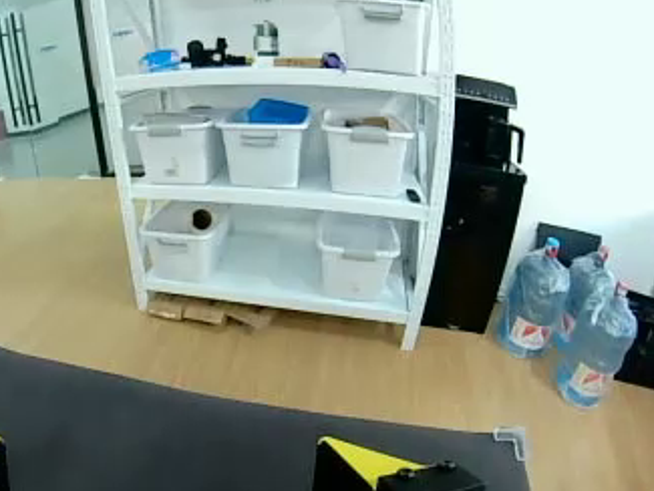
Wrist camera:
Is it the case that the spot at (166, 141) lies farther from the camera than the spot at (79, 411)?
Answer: Yes.
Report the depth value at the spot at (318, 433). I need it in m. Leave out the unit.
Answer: 0.37
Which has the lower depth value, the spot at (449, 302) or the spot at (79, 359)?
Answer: spot at (79, 359)
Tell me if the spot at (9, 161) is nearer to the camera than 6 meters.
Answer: Yes.
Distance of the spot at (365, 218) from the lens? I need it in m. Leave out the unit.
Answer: 1.73
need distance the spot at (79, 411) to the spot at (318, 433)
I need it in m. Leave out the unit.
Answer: 0.24
